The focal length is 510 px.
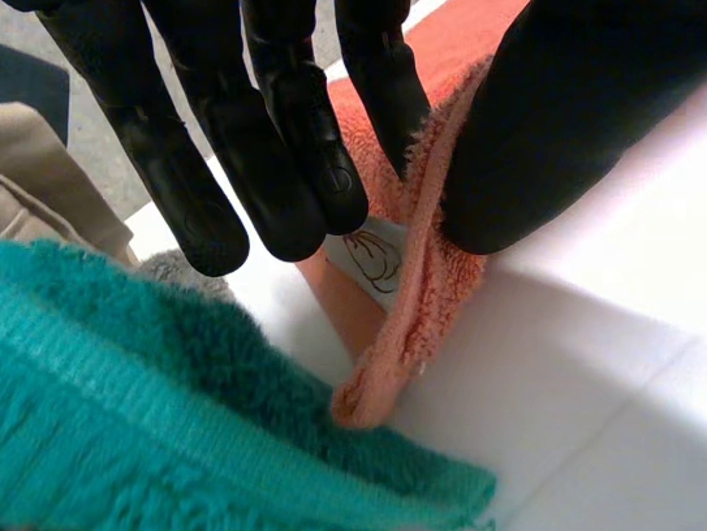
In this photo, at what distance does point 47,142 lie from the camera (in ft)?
0.61

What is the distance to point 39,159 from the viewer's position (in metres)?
0.19

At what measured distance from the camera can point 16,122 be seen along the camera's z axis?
0.587 feet

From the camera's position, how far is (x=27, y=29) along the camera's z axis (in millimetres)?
479

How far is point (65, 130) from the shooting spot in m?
0.20

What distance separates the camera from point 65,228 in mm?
188

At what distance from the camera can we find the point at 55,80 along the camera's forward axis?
20.6 cm

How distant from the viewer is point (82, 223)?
0.22m
